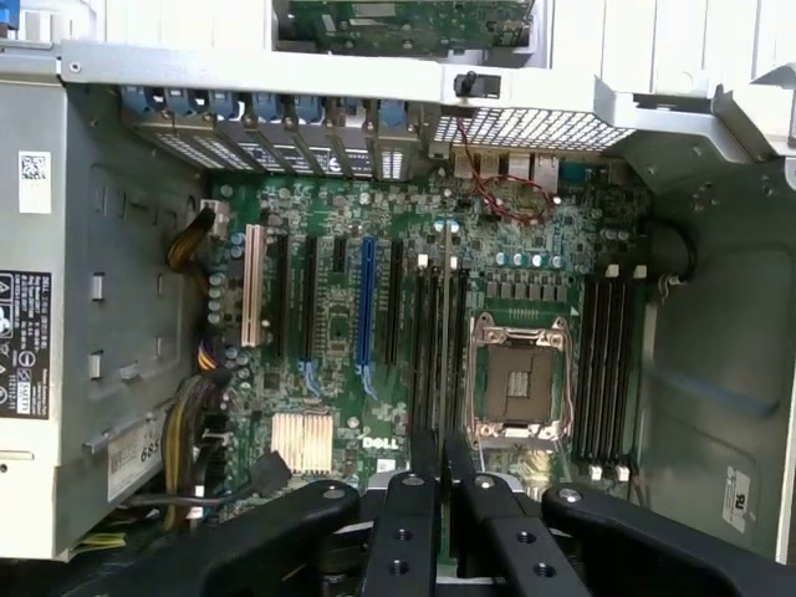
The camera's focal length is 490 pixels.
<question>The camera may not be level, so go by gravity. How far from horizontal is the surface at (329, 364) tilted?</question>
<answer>4 deg</answer>
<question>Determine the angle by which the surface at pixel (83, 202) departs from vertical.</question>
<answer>1 deg</answer>
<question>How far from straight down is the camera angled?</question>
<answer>2 deg</answer>
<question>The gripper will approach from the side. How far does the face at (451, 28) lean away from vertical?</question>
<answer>2 deg</answer>
